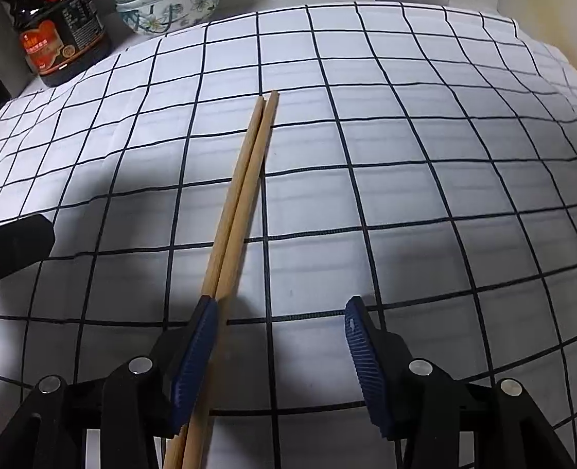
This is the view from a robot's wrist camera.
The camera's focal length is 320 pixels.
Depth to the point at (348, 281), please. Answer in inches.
5.3
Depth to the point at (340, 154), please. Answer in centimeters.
17.1
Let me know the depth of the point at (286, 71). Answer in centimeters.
21.7
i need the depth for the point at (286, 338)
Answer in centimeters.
12.4
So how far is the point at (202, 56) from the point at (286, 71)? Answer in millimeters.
79
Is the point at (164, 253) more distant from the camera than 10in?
no
